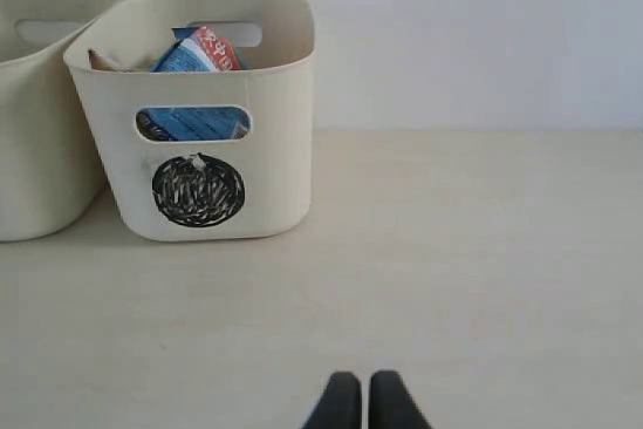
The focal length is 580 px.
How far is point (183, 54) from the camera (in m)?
0.42
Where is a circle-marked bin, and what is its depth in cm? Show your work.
Pixel: (261, 170)
Edges: (89, 120), (312, 120)
Apparent span = 312 - 89 = 223 px
Actual span: about 15.8 cm
Depth = focal length * actual span / apparent span = 580 * 15.8 / 223 = 41.1 cm
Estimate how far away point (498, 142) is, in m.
0.65
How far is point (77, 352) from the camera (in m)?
0.37
